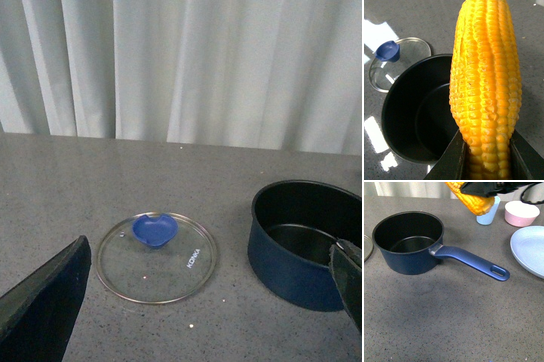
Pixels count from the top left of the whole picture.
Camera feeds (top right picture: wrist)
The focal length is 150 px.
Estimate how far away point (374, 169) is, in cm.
27.2
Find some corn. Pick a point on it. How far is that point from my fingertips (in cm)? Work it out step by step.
Where the fingertips would meet: at (484, 125), depth ≈ 10.0 cm
Corn: at (486, 86), depth ≈ 7.8 cm
Forward = object depth - fingertip depth = 7.8 - 10.0 = -2.2 cm
Right of the fingertips ≈ -0.1 cm
Down from the fingertips ≈ -2.5 cm
Straight-line distance = √(forward² + right² + down²) = √((-2.2)² + (-0.1)² + (-2.5)²) = 3.3 cm
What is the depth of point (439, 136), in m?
0.28
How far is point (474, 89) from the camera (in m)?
0.08
